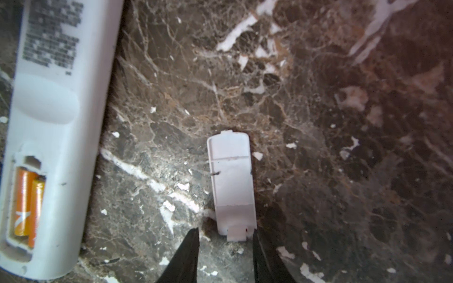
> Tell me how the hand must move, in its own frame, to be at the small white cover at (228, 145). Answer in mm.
right: 4, then up: 46, then forward: 22
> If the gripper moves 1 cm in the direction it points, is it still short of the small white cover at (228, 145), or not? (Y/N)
Y
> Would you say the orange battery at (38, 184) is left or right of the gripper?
left
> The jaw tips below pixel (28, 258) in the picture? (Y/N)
N
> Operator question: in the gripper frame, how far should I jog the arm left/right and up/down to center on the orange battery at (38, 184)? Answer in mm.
left: 111, then up: 26
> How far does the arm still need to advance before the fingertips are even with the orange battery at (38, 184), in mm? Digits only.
16
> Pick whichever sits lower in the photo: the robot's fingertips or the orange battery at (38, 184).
the robot's fingertips
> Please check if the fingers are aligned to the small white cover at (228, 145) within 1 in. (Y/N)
N
